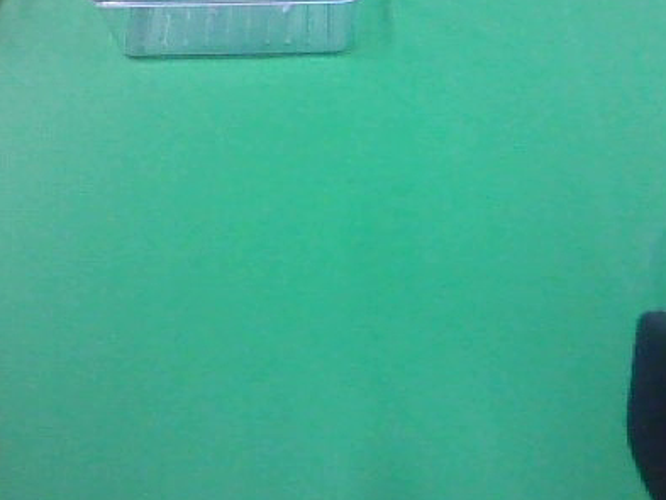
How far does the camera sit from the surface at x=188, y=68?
~42 cm.
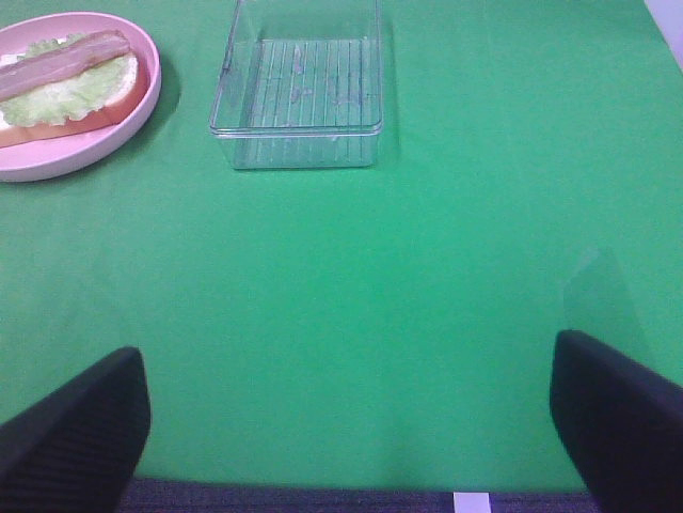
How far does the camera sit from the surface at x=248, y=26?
~54 cm.
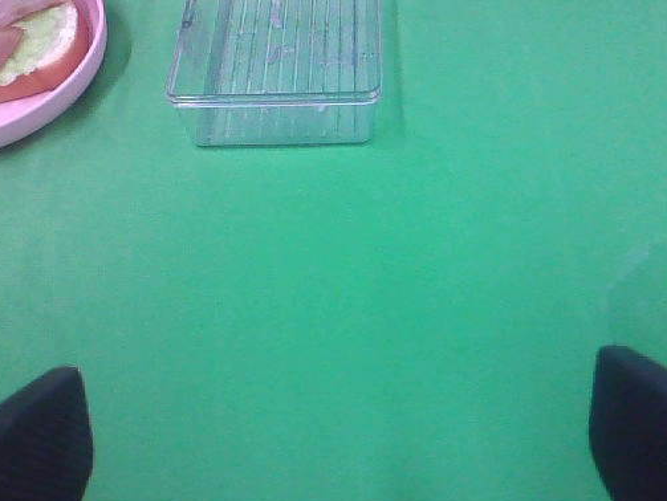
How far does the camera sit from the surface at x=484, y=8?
~50 cm.
